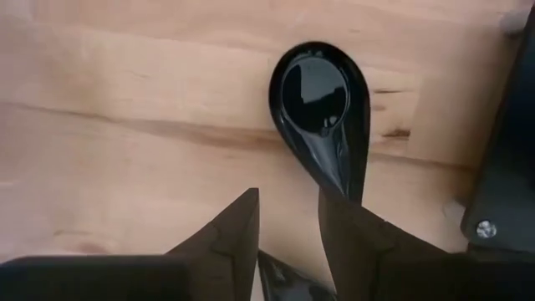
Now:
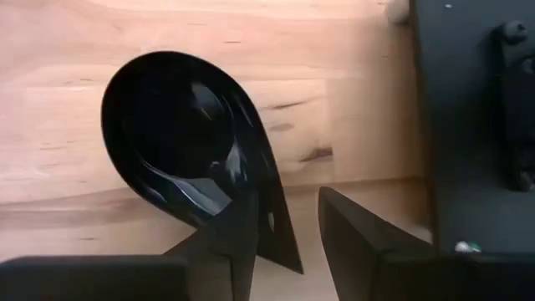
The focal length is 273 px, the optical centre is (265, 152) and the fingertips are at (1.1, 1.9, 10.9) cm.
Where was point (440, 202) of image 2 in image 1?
[479, 192]
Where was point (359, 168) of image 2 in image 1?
[426, 151]
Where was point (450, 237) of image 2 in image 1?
[478, 217]
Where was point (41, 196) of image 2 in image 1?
[202, 123]
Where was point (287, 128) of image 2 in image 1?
[380, 109]
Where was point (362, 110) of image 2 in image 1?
[446, 107]
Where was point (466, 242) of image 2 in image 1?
[489, 222]
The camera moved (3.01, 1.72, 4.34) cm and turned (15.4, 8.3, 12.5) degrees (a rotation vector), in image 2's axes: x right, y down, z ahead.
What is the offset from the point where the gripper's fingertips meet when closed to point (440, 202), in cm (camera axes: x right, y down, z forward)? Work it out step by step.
Match in image 1: (479, 192)
Lens distortion: small
Corrected for the turn = (479, 192) rotated by (-15.4, -8.3, -12.5) degrees = (441, 221)
Shift in y = 221 - 202 = 19 px
Pixels from centre = 221 - 152 = 69 px
Depth = (focal length * move down - pixels from centre * move ahead) / shift = (273 * 1.72 - 69 * 4.34) / 19 = (469.56 - 299.46) / 19 = 170.1 / 19 = 9.0 cm
Right of the camera = (x - centre x) * depth / focal length = (440 - 265) * 9.0 / 273 = 5.8 cm
Down from the camera = (y - centre y) * depth / focal length = (202 - 152) * 9.0 / 273 = 1.6 cm
From the fingertips = (right, down, depth) - fingertips = (5.8, 1.6, 9.0) - (1.1, 1.9, 10.9) = (4.7, -0.3, -1.9) cm
Between the fingers? maybe
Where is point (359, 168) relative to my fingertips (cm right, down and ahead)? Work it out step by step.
Match in image 1: (426, 151)
Lens distortion: small
Corrected for the turn = (426, 151) rotated by (-15.4, -8.3, -12.5) degrees = (383, 193)
Shift in y = 193 - 168 = 25 px
Pixels from centre = 193 - 152 = 41 px
Depth = (focal length * move down - pixels from centre * move ahead) / shift = (273 * 1.72 - 41 * 4.34) / 25 = (469.56 - 177.94) / 25 = 291.62 / 25 = 11.7 cm
Right of the camera = (x - centre x) * depth / focal length = (359 - 265) * 11.7 / 273 = 4.0 cm
Down from the camera = (y - centre y) * depth / focal length = (168 - 152) * 11.7 / 273 = 0.7 cm
From the fingertips = (right, down, depth) - fingertips = (4.0, 0.7, 11.7) - (1.1, 1.9, 10.9) = (2.9, -1.2, 0.8) cm
Between the fingers? maybe
